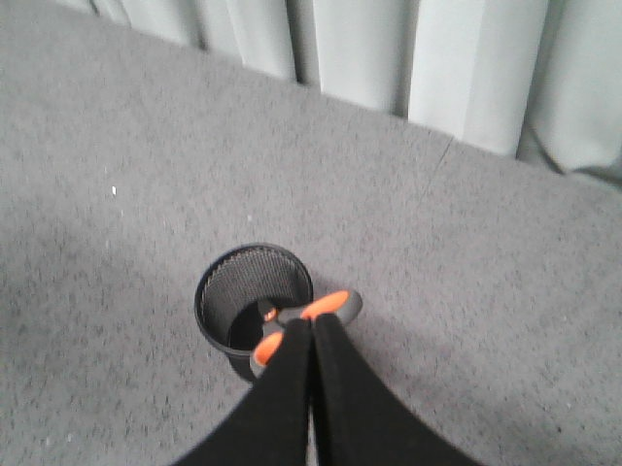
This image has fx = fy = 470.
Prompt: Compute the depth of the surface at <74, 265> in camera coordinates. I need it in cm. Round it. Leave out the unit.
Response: 49

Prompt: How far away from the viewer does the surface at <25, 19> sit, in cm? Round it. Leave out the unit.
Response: 73

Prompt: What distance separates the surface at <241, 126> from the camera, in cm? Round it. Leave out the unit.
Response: 58

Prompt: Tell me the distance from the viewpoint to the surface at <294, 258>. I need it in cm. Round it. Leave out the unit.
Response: 37

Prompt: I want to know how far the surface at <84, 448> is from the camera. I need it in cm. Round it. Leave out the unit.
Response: 39

